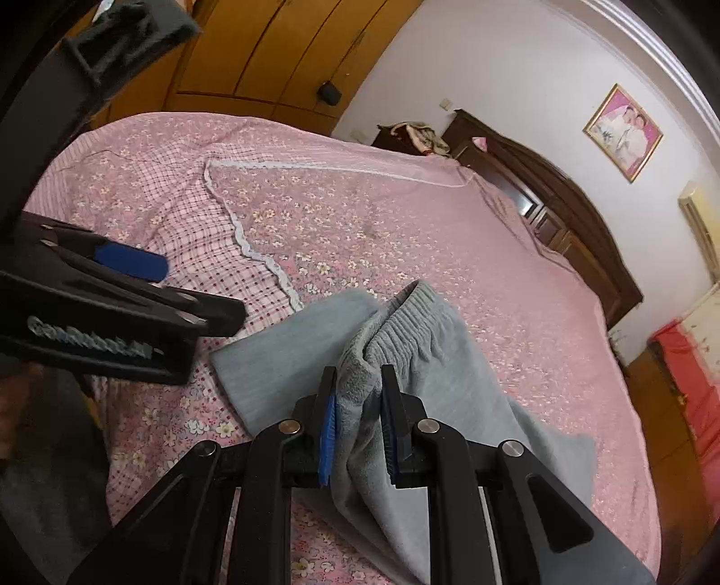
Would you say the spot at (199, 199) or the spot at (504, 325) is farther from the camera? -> spot at (504, 325)
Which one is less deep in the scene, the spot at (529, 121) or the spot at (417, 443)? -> spot at (417, 443)
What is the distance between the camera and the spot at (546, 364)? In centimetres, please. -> 38.4
